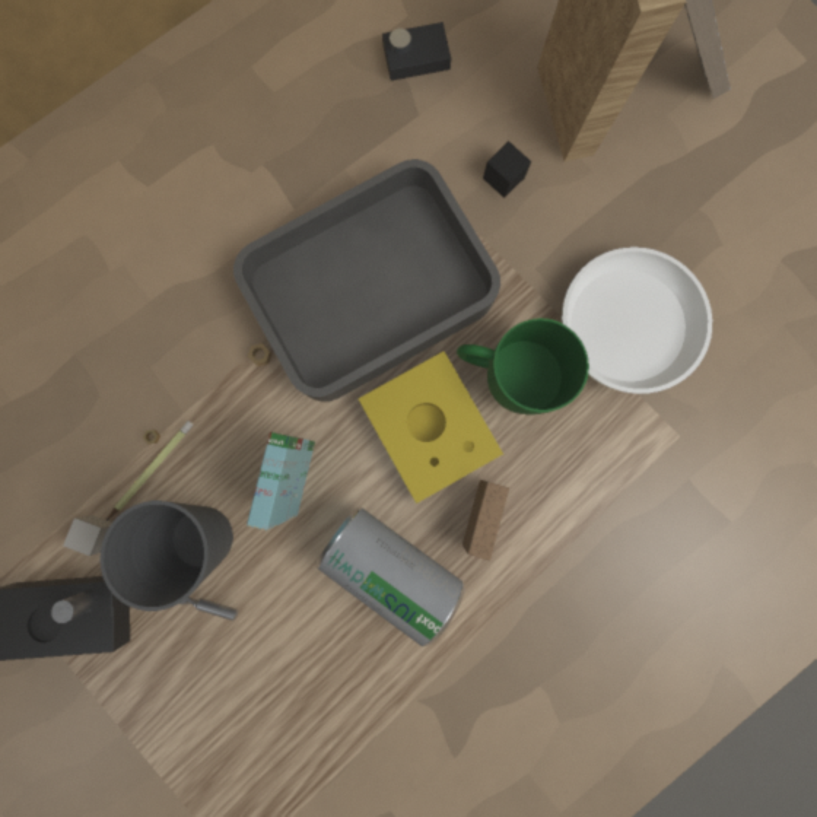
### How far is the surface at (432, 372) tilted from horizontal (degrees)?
About 0°

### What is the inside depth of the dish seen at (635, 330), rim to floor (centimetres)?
About 2.1 cm

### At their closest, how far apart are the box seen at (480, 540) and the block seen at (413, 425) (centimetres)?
About 1.2 cm

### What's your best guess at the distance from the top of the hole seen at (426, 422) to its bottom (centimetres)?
About 1.8 cm

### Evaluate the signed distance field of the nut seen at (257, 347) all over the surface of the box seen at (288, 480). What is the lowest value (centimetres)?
About 8.1 cm

